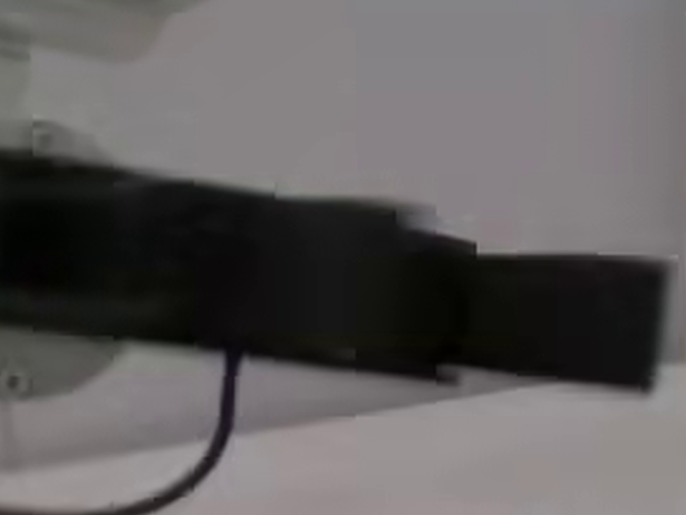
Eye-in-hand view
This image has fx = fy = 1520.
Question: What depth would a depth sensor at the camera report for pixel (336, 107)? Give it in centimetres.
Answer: 74.6

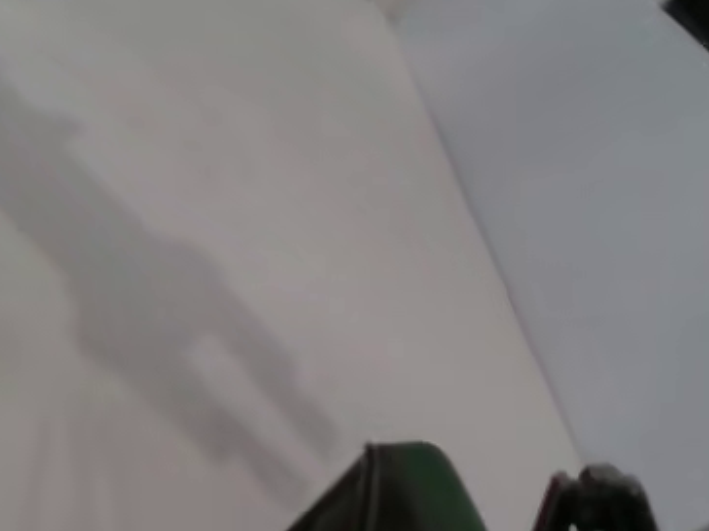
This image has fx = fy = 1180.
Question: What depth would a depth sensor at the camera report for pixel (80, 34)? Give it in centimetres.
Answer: 41.6

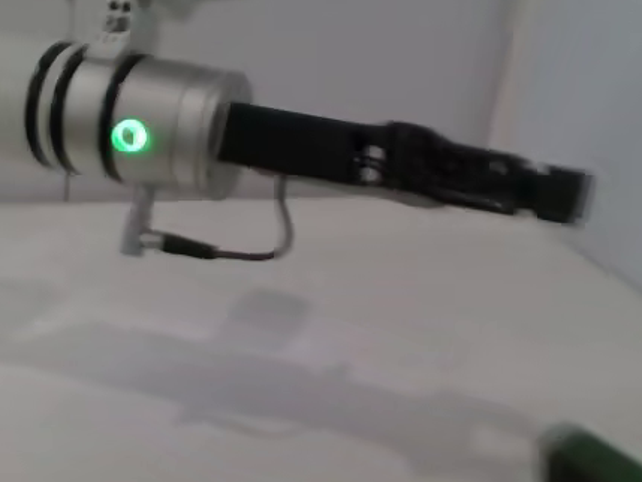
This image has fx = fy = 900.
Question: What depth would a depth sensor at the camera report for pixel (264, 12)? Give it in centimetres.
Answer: 67.4

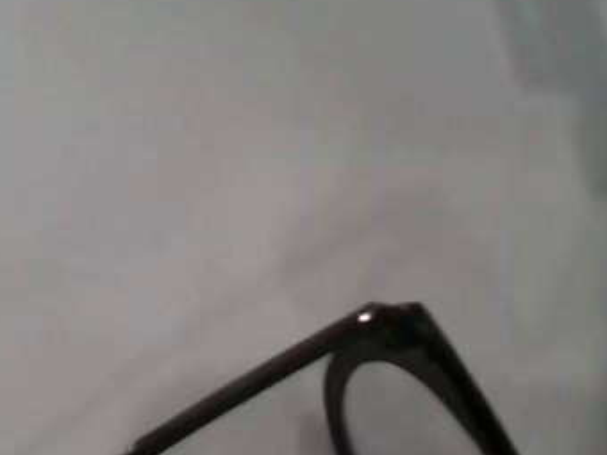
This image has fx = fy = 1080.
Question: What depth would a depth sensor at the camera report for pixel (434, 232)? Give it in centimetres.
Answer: 21.1

